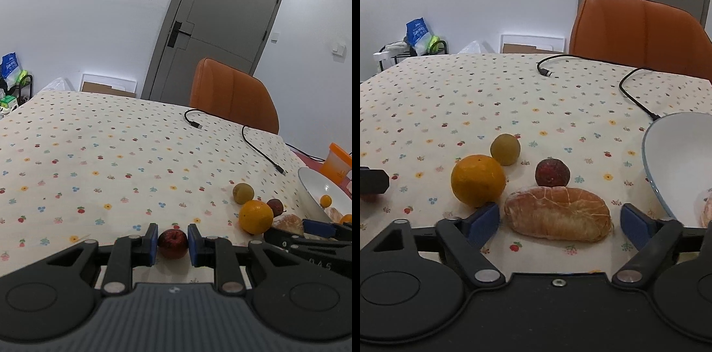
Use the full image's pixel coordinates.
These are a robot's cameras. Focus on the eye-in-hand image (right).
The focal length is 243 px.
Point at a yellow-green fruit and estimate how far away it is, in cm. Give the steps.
Location: (505, 149)
Opposite edges: (494, 138), (517, 159)
Size in the image = √((517 − 494)² + (159 − 138)²) = 31 px
True size ≈ 2.5 cm
Depth = focal length × true size / size in the image = 243 × 2.5 / 31 = 19.6 cm
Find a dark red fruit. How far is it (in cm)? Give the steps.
Location: (552, 174)
Opposite edges: (535, 171), (570, 174)
Size in the image = √((570 − 535)² + (174 − 171)²) = 35 px
True size ≈ 2.5 cm
Depth = focal length × true size / size in the image = 243 × 2.5 / 35 = 17.4 cm
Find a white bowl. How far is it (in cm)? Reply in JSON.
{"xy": [675, 142], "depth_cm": 20.5}
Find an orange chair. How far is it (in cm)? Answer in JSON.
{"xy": [643, 35], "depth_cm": 56.4}
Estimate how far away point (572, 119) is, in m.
0.264
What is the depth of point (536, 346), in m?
0.035
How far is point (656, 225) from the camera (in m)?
0.094
